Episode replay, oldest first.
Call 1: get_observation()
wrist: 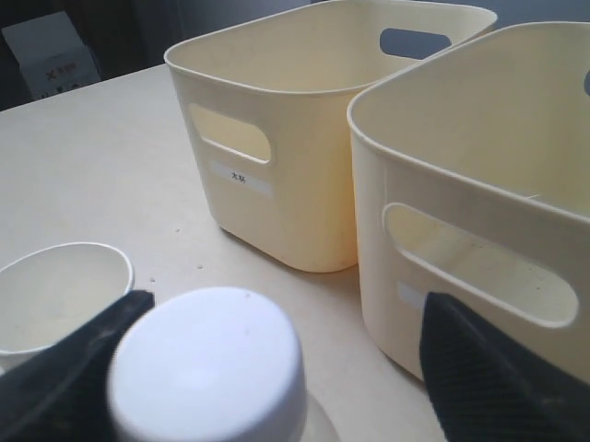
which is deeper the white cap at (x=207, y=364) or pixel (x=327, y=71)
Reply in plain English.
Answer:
That would be pixel (x=327, y=71).
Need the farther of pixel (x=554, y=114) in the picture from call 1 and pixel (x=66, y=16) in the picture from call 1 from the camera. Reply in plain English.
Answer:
It would be pixel (x=66, y=16) in the picture from call 1.
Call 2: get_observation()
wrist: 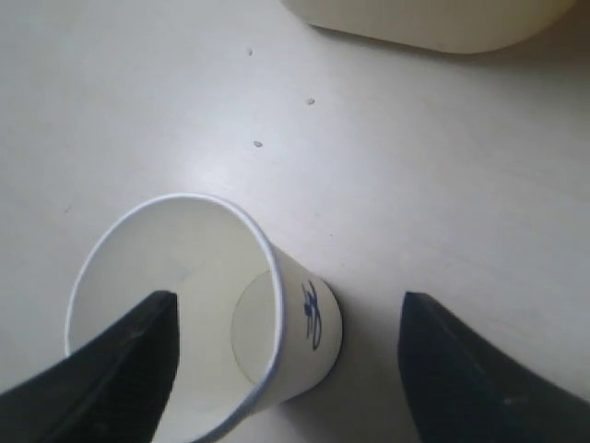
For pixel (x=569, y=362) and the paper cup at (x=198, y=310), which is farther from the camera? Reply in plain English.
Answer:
I think the paper cup at (x=198, y=310).
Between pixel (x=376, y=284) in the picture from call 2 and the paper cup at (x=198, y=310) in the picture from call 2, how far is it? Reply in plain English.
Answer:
Roughly 7.7 centimeters.
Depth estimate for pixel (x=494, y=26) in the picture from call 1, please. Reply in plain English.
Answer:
Approximately 34.8 centimeters.
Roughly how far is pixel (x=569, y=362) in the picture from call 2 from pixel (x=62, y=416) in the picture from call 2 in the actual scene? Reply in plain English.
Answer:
About 16.1 centimeters apart.
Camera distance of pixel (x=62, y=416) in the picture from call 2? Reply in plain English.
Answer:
Looks like 6.4 centimeters.
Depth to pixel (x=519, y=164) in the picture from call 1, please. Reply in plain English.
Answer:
About 38.2 centimeters.
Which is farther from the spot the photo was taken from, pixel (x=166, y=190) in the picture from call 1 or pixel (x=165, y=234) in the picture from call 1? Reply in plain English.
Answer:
Pixel (x=166, y=190) in the picture from call 1 is deeper.
